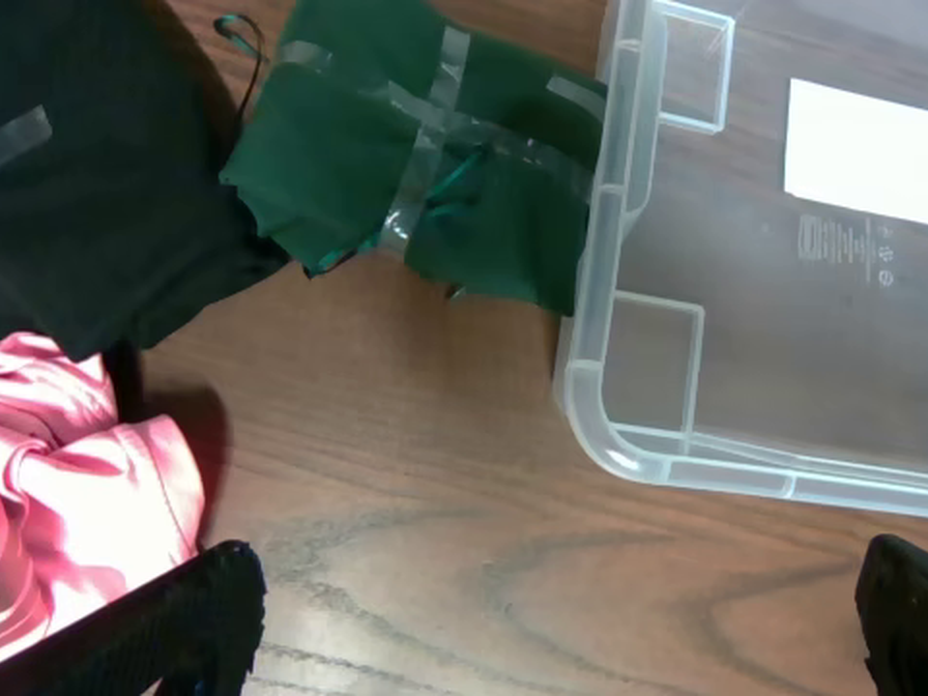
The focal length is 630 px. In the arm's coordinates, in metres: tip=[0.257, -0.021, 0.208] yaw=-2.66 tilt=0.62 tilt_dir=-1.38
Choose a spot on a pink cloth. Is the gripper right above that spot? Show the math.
Pink cloth: pixel (64, 493)
Going straight down, the gripper lands at: (457, 477)
Offset right in the image ≈ -0.149 m
Offset up in the image ≈ -0.002 m
Image right, in the arm's axes = (cos(yaw), sin(yaw)) = (cos(-2.66), sin(-2.66)) = (-0.886, -0.463)
Image up, in the arm's axes = (-sin(yaw), cos(yaw)) = (0.463, -0.886)
Move = offset right × image right + offset up × image up = -0.149 × (-0.886, -0.463) + (-0.002) × (0.463, -0.886) = (0.131, 0.071) m
Target = tip + move = (0.257, -0.021) + (0.131, 0.071) = (0.388, 0.050) m
Length of the move = √(0.131² + 0.071²) = 0.149 m
Lined up (within 0.02 m)? 0.149 ≥ 0.02, so no
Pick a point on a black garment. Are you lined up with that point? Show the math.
Black garment: pixel (93, 240)
Going straight down, the gripper lands at: (457, 477)
Offset right in the image ≈ -0.148 m
Offset up in the image ≈ 0.095 m
Image right, in the arm's axes = (cos(yaw), sin(yaw)) = (cos(-2.66), sin(-2.66)) = (-0.886, -0.463)
Image up, in the arm's axes = (-sin(yaw), cos(yaw)) = (0.463, -0.886)
Move = offset right × image right + offset up × image up = -0.148 × (-0.886, -0.463) + 0.095 × (0.463, -0.886) = (0.175, -0.016) m
Target = tip + move = (0.257, -0.021) + (0.175, -0.016) = (0.432, -0.037) m
Length of the move = √(0.175² + (-0.016)²) = 0.176 m
Lined up (within 0.02 m)? 0.176 ≥ 0.02, so no
